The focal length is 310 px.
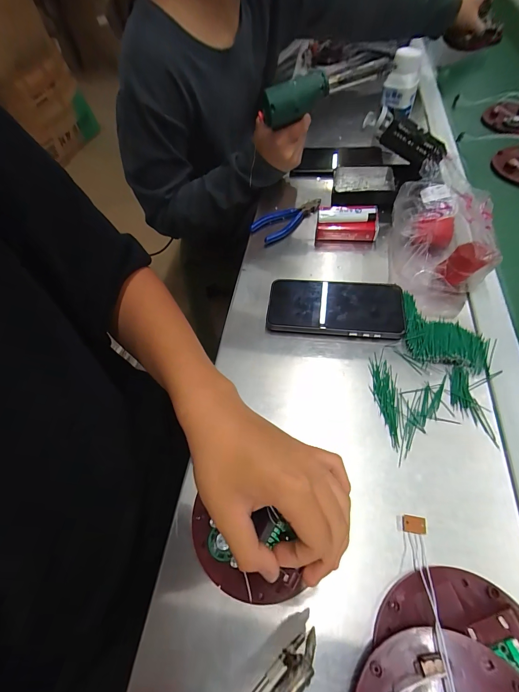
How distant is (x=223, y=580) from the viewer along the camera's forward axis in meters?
0.26

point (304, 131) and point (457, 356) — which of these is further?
point (304, 131)

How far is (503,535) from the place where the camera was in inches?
10.13

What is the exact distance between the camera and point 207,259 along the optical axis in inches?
36.60

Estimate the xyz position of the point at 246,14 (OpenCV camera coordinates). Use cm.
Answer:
(-2.6, -65.1, 61.3)

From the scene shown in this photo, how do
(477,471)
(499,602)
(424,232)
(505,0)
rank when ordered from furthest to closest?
(505,0), (424,232), (477,471), (499,602)

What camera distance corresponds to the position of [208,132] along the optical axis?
1.824ft

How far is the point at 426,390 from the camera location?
33.1 cm

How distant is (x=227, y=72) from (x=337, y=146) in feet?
0.76

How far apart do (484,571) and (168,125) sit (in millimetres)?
684

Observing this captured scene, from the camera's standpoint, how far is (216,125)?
0.56 metres

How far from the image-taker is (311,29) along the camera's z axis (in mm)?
709

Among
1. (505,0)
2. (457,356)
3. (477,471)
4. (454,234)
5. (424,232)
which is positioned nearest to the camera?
(477,471)

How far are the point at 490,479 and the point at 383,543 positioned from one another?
4.53 inches

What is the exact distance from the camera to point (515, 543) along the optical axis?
254mm

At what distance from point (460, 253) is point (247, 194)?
0.36 metres

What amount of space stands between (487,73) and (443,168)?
56.4 centimetres

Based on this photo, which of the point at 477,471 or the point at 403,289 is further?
the point at 403,289

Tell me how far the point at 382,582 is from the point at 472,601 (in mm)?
63

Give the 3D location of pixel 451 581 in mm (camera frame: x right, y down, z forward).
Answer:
(148, 181, 241)

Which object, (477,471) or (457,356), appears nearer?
(477,471)

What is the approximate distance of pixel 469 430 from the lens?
30.5 centimetres

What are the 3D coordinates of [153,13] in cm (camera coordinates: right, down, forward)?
(-15.4, -48.3, 45.4)
